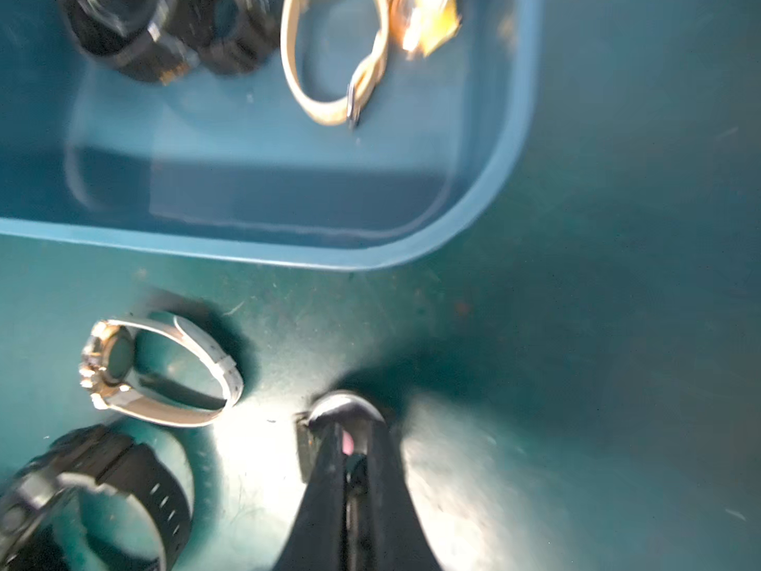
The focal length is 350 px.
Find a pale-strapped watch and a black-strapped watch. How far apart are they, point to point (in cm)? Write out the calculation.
Pale-strapped watch: at (108, 353), depth: about 16.3 cm
Black-strapped watch: at (94, 460), depth: about 14.7 cm
Gap in the image plane: about 3.8 cm
Depth gap = 16.3 - 14.7 = 1.6 cm
Total distance = sqrt(gap in the image plane^2 + depth gap^2) = sqrt(3.8^2 + 1.6^2) = 4.1 cm
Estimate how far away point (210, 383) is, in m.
0.171
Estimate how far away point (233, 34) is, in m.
0.165
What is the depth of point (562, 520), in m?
0.135
